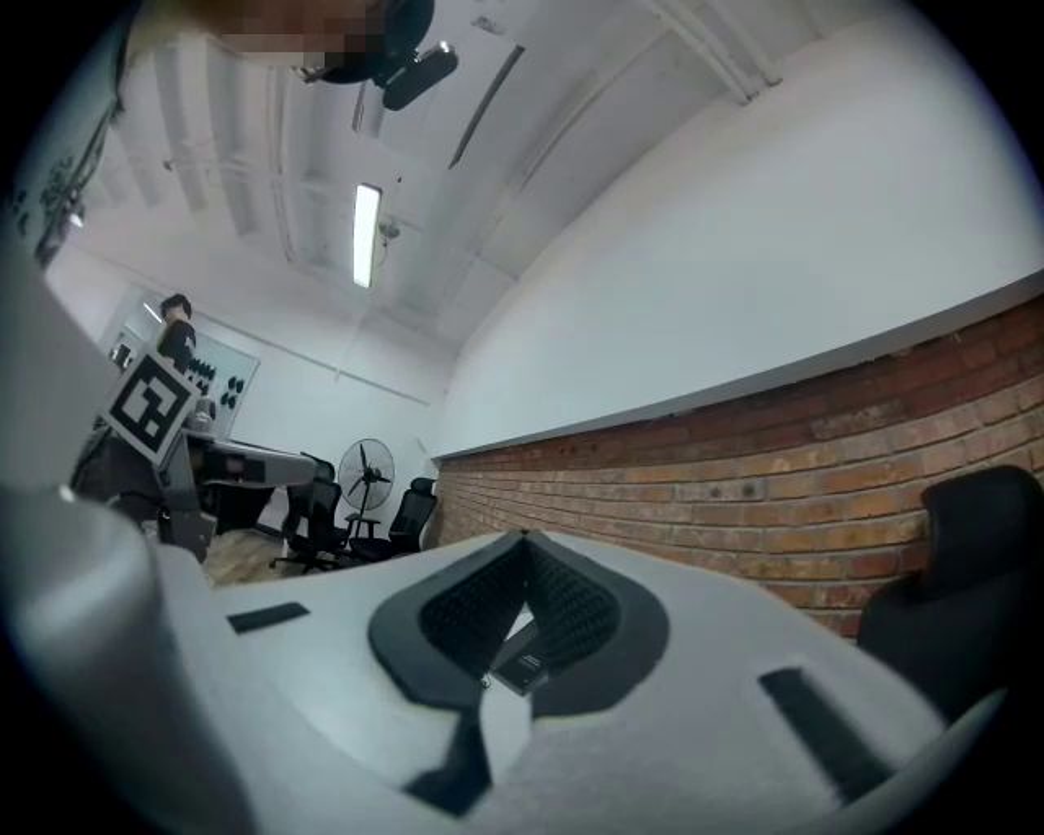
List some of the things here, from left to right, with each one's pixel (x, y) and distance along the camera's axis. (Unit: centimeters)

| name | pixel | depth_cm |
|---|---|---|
| black office chair | [317, 503] | 152.9 |
| fluorescent ceiling light | [364, 219] | 150.5 |
| black standing fan | [366, 473] | 238.1 |
| black office chair | [418, 503] | 225.6 |

